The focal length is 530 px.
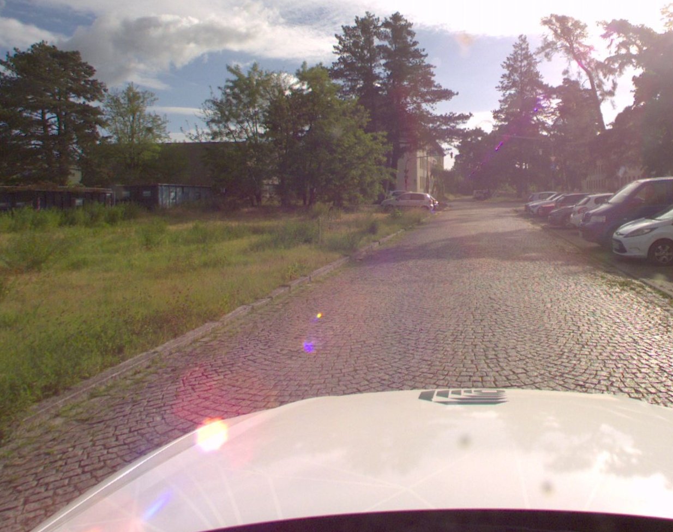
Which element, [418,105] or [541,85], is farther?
[541,85]

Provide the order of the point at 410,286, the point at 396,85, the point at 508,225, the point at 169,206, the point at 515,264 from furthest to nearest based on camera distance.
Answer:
the point at 396,85
the point at 169,206
the point at 508,225
the point at 515,264
the point at 410,286

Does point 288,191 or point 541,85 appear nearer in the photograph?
point 288,191

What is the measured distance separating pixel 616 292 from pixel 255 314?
535cm

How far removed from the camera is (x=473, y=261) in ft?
36.9

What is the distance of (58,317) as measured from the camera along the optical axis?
23.3 feet

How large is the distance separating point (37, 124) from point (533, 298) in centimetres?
7150

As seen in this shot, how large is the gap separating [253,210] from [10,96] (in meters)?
43.5

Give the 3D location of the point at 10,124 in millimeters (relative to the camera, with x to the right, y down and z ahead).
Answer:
(-32351, -14780, 61598)

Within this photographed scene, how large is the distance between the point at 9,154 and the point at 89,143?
13359 mm

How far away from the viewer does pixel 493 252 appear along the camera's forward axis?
12.9 m

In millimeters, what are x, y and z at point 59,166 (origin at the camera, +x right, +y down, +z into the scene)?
(-32607, -12466, 72717)

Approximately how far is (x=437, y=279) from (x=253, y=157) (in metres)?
26.7

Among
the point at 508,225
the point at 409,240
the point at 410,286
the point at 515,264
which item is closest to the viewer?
the point at 410,286

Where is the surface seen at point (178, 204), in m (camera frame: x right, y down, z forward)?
(-8.89, -3.74, 33.85)

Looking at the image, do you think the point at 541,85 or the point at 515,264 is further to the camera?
the point at 541,85

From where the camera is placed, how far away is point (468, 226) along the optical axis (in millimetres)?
22568

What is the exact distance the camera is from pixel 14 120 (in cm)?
6142

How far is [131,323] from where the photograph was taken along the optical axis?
642cm

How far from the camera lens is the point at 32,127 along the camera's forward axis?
6327 centimetres

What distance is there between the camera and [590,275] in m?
9.33

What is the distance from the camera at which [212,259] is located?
463 inches

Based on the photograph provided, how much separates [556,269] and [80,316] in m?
7.78
